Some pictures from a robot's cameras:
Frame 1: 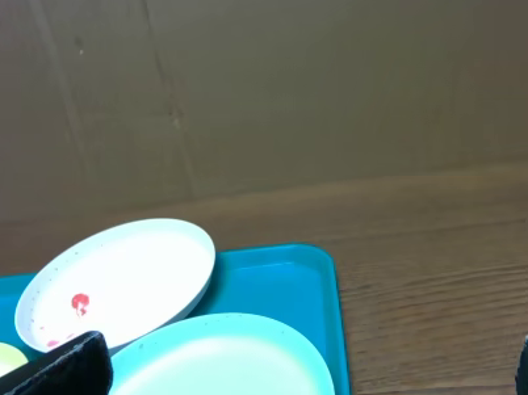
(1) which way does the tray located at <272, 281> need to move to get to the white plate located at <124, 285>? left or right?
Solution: left
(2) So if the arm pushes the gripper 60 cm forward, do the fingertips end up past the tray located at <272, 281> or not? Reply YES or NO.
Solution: YES
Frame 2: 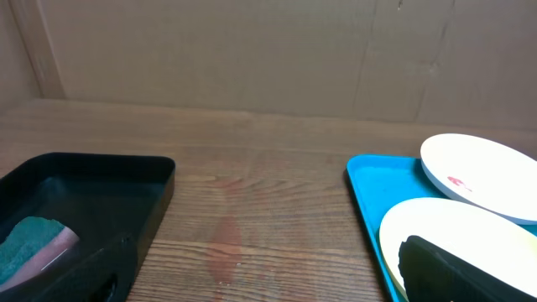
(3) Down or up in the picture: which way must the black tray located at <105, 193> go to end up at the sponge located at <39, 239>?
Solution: down
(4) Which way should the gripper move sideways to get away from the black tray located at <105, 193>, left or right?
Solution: right
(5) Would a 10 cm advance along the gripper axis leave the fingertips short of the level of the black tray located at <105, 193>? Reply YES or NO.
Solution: YES
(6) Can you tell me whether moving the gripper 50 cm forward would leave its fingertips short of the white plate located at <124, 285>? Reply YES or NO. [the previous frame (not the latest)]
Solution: NO
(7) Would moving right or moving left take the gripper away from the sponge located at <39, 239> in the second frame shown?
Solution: right
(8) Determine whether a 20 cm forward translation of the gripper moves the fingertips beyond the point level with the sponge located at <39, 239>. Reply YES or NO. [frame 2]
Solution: YES
